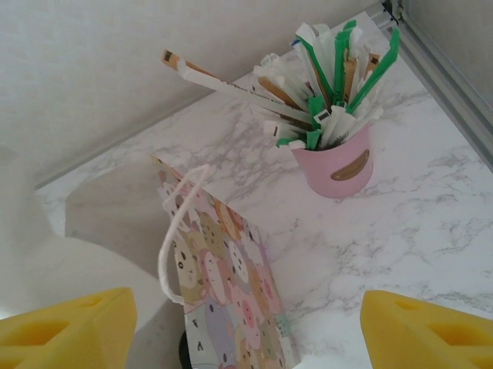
**Question:** Does the claw lie to the right of the bag @ x=236, y=323 here? Reply YES or NO.
**Answer:** YES.

**Question:** For a robot that picked up the pink straw cup, which way would it carry it to reach the bag @ x=236, y=323, left or right in the frame?
**Answer:** Left.

**Question:** In the image, does the pink straw cup appear up or down from the bag @ x=236, y=323?
**Answer:** Up.

